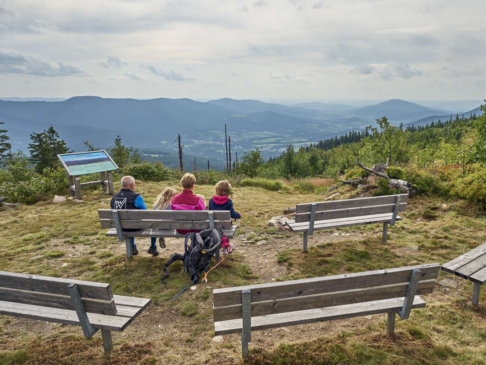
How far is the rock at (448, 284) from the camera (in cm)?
471.9
